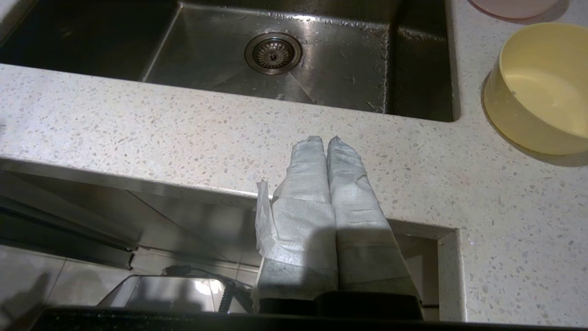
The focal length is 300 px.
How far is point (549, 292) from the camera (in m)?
0.203
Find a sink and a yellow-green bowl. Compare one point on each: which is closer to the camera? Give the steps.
Sink: at (321, 69), depth ≈ 58.7 cm
Yellow-green bowl: at (537, 87), depth ≈ 27.9 cm
Compare the depths: 27.9 < 58.7
Closer to the camera: yellow-green bowl
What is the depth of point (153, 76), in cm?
58.3
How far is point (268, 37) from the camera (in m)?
0.620
